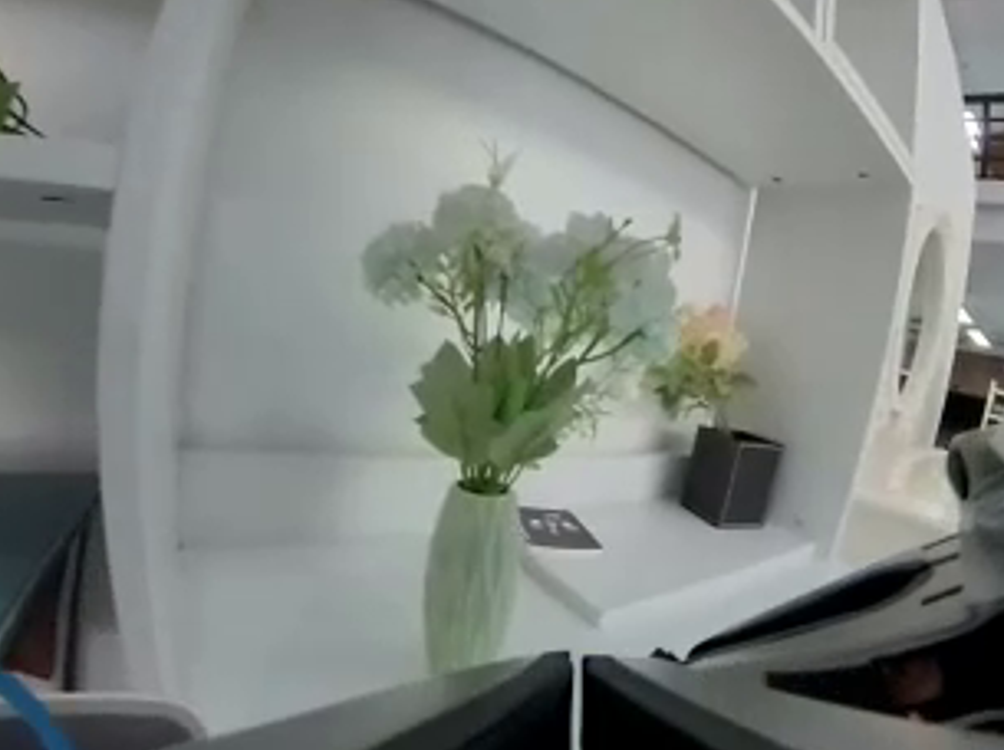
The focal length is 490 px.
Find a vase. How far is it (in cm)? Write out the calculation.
Position in the image: (469, 583)
Edge pixels: (426, 578), (518, 578)
Apparent size = 518 − 426 = 92 px
True size ≈ 5.2 cm
Depth = focal length × true size / apparent size = 490 × 5.2 / 92 = 27.7 cm
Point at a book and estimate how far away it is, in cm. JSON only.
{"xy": [551, 531], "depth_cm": 49.7}
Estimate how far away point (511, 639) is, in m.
0.340
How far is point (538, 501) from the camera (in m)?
0.569
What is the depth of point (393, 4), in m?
0.356
